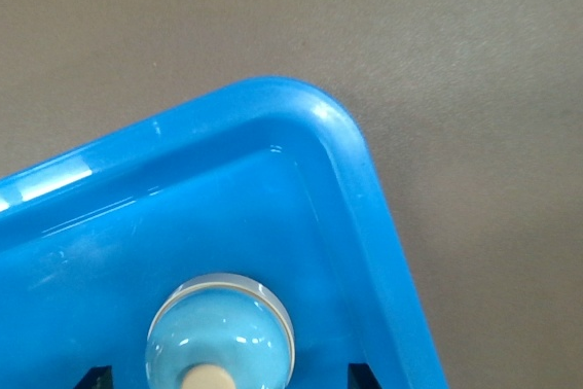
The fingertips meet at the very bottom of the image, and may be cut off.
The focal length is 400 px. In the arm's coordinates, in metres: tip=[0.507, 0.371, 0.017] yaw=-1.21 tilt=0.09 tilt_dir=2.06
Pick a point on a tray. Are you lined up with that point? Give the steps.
Tray: at (53, 263)
Where the gripper would land: (230, 371)
Offset right in the picture ≈ -0.084 m
Offset up in the picture ≈ 0.040 m
Picture right, in the arm's axes = (cos(yaw), sin(yaw)) = (cos(-1.21), sin(-1.21)) = (0.353, -0.936)
Picture up, in the arm's axes = (-sin(yaw), cos(yaw)) = (0.936, 0.353)
Move = offset right × picture right + offset up × picture up = -0.084 × (0.353, -0.936) + 0.040 × (0.936, 0.353) = (0.008, 0.093) m
New position = tip + move = (0.507, 0.371) + (0.008, 0.093) = (0.515, 0.464) m
Distance to move = √(0.008² + 0.093²) = 0.093 m
Lined up (within 0.02 m)? 0.093 ≥ 0.02, so no
